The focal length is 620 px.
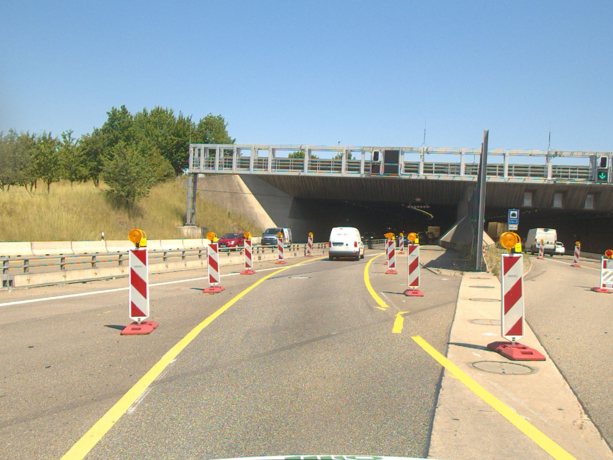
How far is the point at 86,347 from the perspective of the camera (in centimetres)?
818

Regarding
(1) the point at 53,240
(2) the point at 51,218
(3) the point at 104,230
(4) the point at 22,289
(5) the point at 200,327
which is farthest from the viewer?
(3) the point at 104,230

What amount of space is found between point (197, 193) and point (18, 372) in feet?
223

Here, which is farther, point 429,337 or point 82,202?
point 82,202

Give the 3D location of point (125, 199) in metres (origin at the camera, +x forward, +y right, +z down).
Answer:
(57.20, -16.76, -2.73)

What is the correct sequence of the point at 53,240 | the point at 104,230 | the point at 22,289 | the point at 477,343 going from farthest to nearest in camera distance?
the point at 104,230, the point at 53,240, the point at 22,289, the point at 477,343

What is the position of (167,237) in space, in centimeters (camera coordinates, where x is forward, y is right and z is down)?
(5486, -1235, 63)

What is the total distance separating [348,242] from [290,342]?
25.8m

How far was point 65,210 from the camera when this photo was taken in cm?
4828

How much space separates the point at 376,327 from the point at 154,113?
2742 inches

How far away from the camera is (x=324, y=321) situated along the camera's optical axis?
35.2 ft

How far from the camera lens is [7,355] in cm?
766

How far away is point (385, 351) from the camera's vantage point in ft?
26.6

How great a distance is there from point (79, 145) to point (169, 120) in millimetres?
12269

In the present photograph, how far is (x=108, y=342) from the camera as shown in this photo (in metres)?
8.51

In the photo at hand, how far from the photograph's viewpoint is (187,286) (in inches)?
694

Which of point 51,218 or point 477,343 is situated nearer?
point 477,343

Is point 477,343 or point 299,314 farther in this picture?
point 299,314

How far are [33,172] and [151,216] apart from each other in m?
10.8

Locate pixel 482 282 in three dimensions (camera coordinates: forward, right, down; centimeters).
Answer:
(2031, 575, 164)

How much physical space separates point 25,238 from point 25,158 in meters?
12.1

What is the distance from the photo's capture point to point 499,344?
837 centimetres

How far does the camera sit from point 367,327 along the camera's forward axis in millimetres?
10220
